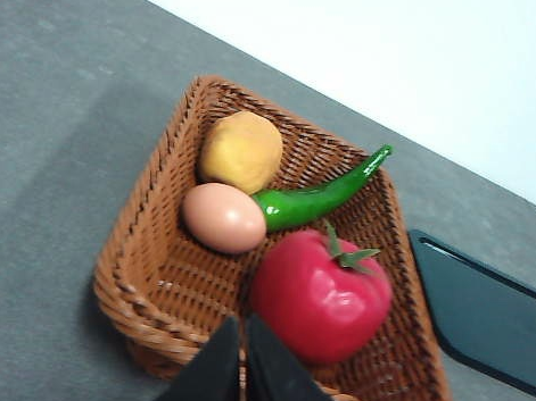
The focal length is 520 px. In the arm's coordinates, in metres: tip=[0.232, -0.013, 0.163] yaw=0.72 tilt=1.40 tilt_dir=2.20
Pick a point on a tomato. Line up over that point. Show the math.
Tomato: at (321, 293)
Where the gripper would land: below the picture
Gap right in the picture: about 0.078 m
Gap up in the picture: about 0.121 m
Picture right, in the arm's axes = (cos(yaw), sin(yaw)) = (cos(0.72), sin(0.72)) = (0.752, 0.659)
Picture up, in the arm's axes = (-sin(yaw), cos(yaw)) = (-0.659, 0.752)
Move = gap right * picture right + gap up * picture up = 0.078 * (0.752, 0.659) + 0.121 * (-0.659, 0.752) = (-0.021, 0.142) m
Target = tip + move = (0.232, -0.013) + (-0.021, 0.142) = (0.211, 0.129) m
Length of the move = sqrt((-0.021)^2 + 0.142^2) = 0.144 m
Lined up to begin with (within 0.02 m)? 0.144 >= 0.02, so no
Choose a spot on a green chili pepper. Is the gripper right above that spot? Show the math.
Green chili pepper: at (321, 199)
Where the gripper would land: below the picture
Gap right in the picture: about 0.111 m
Gap up in the picture: about 0.269 m
Picture right, in the arm's axes = (cos(yaw), sin(yaw)) = (cos(0.72), sin(0.72)) = (0.752, 0.659)
Picture up, in the arm's axes = (-sin(yaw), cos(yaw)) = (-0.659, 0.752)
Move = gap right * picture right + gap up * picture up = 0.111 * (0.752, 0.659) + 0.269 * (-0.659, 0.752) = (-0.094, 0.275) m
Target = tip + move = (0.232, -0.013) + (-0.094, 0.275) = (0.138, 0.262) m
Length of the move = sqrt((-0.094)^2 + 0.275^2) = 0.291 m
Lined up (within 0.02 m)? 0.291 >= 0.02, so no
